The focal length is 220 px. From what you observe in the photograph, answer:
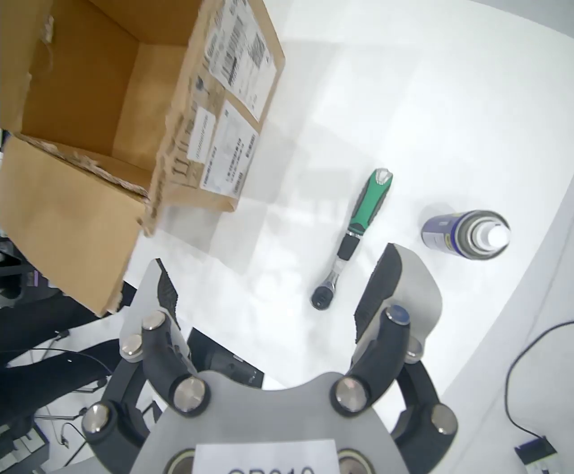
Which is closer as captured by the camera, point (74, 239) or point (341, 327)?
point (74, 239)

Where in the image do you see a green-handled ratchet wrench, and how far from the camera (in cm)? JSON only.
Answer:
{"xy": [359, 233], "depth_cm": 27.6}

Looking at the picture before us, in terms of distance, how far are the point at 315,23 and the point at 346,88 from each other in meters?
0.109

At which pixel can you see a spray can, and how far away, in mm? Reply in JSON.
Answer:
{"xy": [466, 235], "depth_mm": 176}

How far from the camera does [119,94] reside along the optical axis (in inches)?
14.89

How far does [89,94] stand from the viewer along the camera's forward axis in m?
0.337

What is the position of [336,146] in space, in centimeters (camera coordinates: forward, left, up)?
(29.3, -7.9, 12.4)

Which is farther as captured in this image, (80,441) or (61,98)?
(80,441)

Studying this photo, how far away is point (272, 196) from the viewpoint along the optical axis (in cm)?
32.9

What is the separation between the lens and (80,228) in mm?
213

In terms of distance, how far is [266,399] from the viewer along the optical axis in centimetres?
5.8

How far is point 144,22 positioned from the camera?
29.8 centimetres

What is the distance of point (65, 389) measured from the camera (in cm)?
66.5

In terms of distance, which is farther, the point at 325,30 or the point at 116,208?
the point at 325,30

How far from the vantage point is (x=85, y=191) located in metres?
0.210

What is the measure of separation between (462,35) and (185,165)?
14.54 inches

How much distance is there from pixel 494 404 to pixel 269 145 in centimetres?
112.3

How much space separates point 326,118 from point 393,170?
116 mm

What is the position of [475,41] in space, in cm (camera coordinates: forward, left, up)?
(23.1, -24.5, 24.4)
